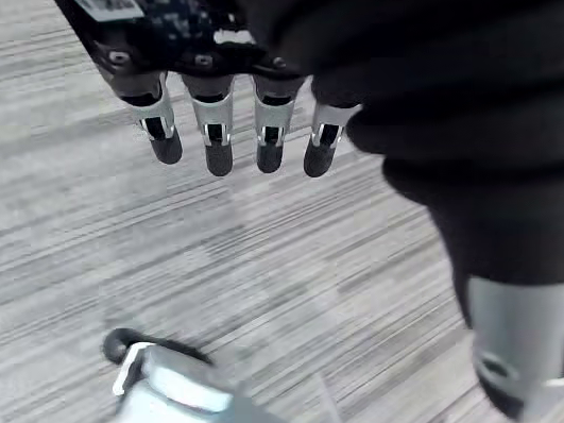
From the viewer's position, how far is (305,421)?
0.53 meters

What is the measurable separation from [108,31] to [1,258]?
0.53 m

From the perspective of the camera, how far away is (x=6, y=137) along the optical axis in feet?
1.63

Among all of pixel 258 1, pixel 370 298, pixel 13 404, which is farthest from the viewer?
pixel 370 298

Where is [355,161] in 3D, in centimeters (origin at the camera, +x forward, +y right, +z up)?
(67.0, 15.1, 10.4)

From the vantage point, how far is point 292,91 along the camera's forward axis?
162 mm

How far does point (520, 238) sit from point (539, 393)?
51 mm

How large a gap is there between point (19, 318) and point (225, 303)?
295 millimetres

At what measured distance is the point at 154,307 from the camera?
50.5 cm

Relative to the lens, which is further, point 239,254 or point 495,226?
point 239,254

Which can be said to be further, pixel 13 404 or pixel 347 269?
pixel 347 269

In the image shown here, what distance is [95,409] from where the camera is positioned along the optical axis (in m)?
0.46

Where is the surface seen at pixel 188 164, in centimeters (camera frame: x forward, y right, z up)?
(56.9, -16.6, 8.3)

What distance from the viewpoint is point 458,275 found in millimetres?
85

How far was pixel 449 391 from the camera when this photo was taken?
24.24 inches

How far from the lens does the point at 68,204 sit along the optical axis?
50.2cm

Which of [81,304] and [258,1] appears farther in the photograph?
[81,304]

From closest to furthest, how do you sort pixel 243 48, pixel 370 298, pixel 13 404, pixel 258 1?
1. pixel 258 1
2. pixel 243 48
3. pixel 13 404
4. pixel 370 298

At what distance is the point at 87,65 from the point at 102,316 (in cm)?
41.7

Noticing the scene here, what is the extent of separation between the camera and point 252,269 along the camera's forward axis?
0.56 m

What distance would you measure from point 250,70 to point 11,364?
551 millimetres

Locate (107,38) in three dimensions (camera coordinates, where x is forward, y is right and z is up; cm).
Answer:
(9.6, -5.2, 5.1)

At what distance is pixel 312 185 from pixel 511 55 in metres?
0.58
